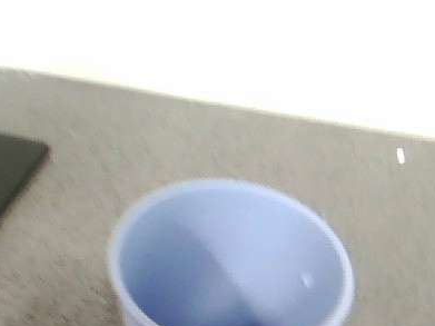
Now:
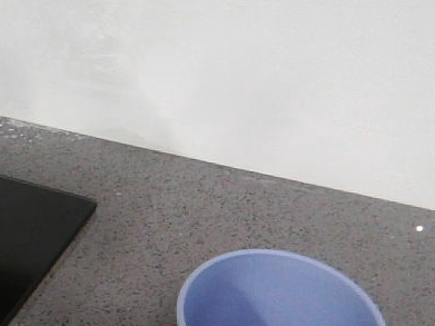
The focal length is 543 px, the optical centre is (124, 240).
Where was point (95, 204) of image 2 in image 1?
[48, 147]
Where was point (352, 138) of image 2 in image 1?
[326, 58]
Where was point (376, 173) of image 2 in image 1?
[354, 96]
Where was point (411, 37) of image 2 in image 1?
out of view
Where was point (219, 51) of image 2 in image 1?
out of view
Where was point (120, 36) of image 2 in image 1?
out of view
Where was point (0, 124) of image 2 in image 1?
out of view
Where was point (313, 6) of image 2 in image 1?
out of view
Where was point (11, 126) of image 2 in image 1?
out of view
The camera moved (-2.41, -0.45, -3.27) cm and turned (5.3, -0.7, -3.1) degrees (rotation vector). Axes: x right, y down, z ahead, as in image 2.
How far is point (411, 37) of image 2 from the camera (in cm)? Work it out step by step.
Match in image 1: out of view, so can't triangulate
Depth by eye: about 37.3 cm
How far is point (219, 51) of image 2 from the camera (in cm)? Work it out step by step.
Match in image 1: out of view, so can't triangulate
Depth by eye: about 42.8 cm
